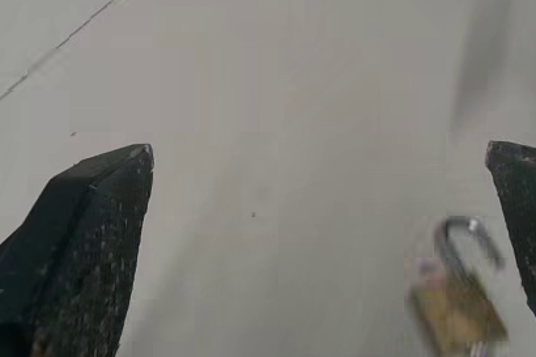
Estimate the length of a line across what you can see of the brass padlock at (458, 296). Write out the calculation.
Physical size ≈ 5.2 cm
Edge pixels: (454, 217), (461, 354)
Size in pixels = sqrt((461 - 454)^2 + (354 - 217)^2) = 137 px
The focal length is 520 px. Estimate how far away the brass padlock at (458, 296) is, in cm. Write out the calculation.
Depth = focal length * physical size / size in pixels = 520 * 5.2 / 137 = 19.7 cm
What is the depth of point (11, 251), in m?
0.064
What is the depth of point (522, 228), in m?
0.089
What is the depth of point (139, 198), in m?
0.094
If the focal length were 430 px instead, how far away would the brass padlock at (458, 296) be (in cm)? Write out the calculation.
Depth = focal length * physical size / size in pixels = 430 * 5.2 / 137 = 16.3 cm
